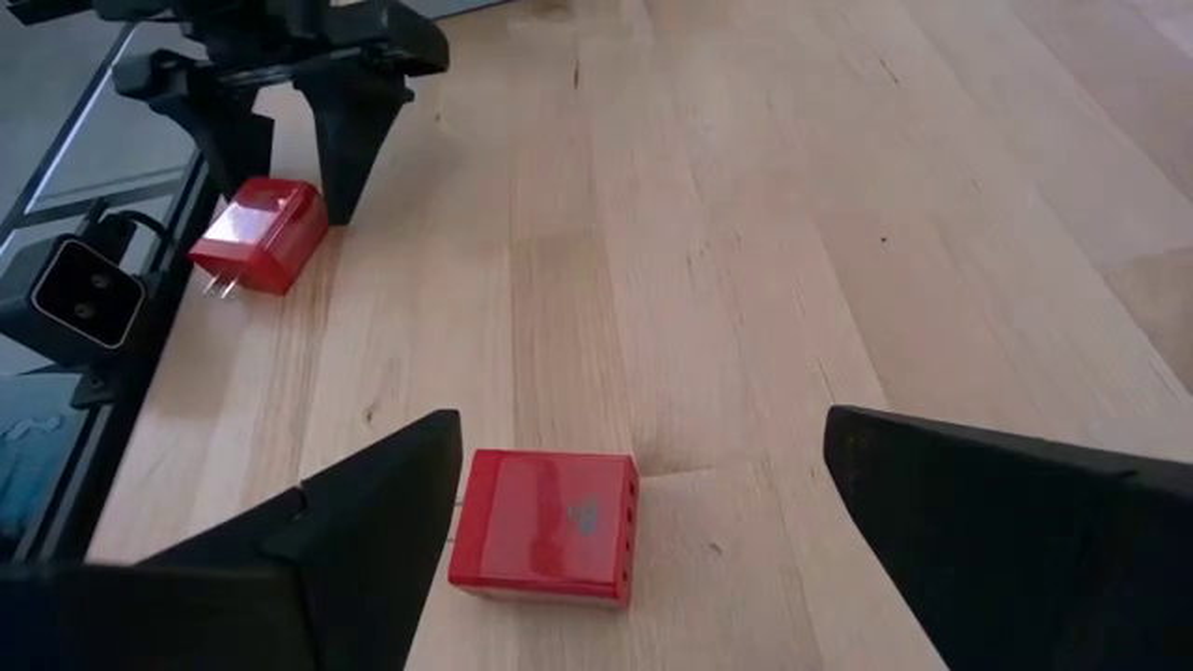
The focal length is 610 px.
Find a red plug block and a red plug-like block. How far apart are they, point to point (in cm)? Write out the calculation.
Red plug block: pixel (254, 248), depth: about 29.5 cm
Red plug-like block: pixel (548, 515), depth: about 19.3 cm
Difference across the image: about 18.2 cm
Depth difference = 29.5 - 19.3 = 10.2 cm
Total distance = sqrt(difference across the image^2 + depth difference^2) = sqrt(18.2^2 + 10.2^2) = 20.9 cm
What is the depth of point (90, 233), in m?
0.30
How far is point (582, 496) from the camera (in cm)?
19.5
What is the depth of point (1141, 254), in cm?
23.3
